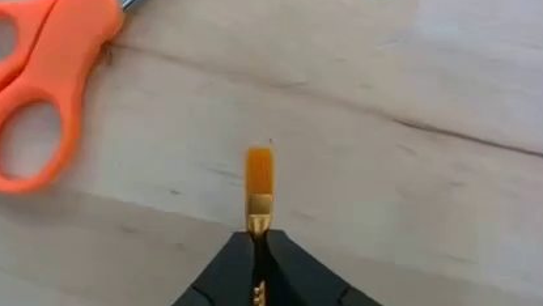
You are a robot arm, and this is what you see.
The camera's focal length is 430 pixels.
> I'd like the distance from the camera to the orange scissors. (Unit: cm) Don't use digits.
twelve centimetres
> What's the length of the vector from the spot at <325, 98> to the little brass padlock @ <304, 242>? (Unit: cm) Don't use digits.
no little brass padlock visible
